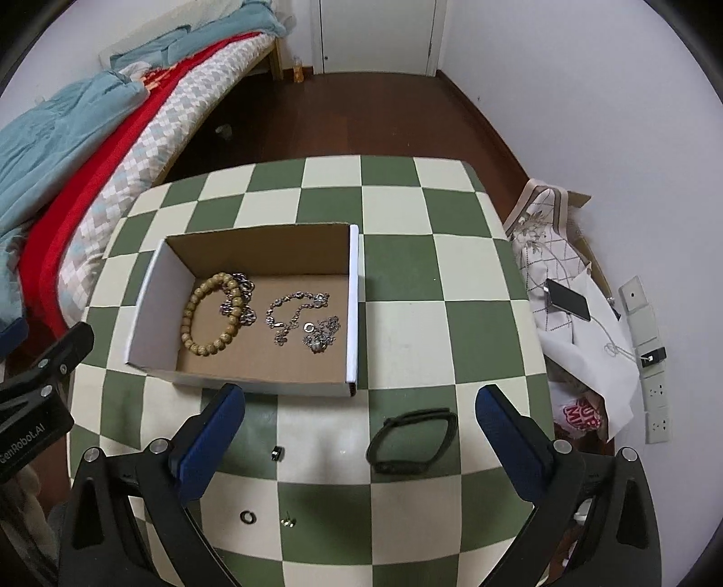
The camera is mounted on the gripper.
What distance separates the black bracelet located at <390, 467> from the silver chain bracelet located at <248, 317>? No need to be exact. 183 millimeters
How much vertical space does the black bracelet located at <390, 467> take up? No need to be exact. 20 millimeters
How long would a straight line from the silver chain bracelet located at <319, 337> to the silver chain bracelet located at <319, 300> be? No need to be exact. 35 millimeters
